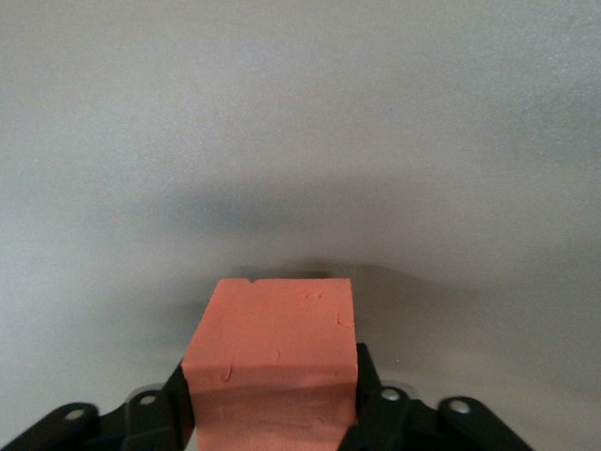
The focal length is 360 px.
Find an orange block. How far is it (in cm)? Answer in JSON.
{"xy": [269, 362], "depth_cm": 13.2}
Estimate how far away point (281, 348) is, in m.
0.14
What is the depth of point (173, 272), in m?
0.20
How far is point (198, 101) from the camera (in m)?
0.18
